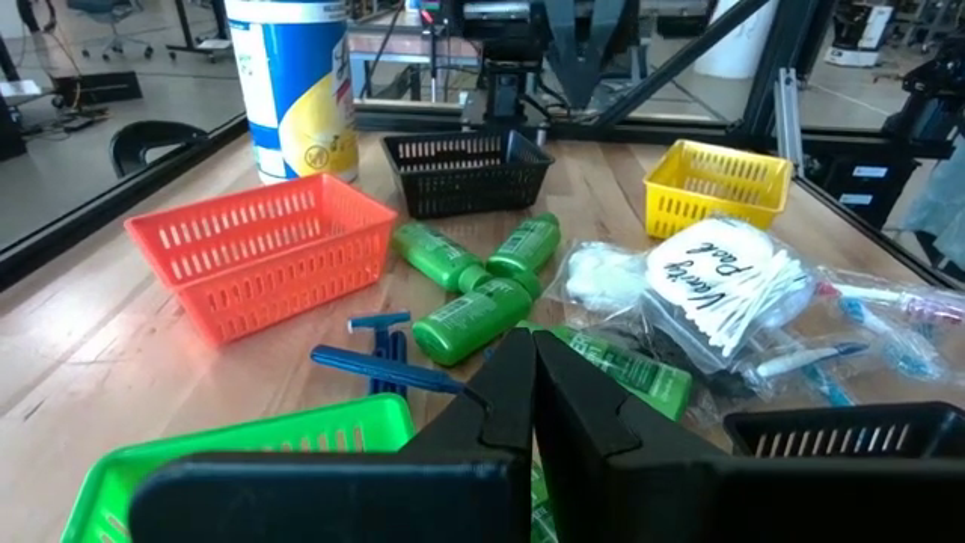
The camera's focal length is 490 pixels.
* **the green bottle at pixel (468, 320) - width:** 3.5 centimeters.
* **camera range to the green bottle at pixel (468, 320):** 31.0 centimeters.
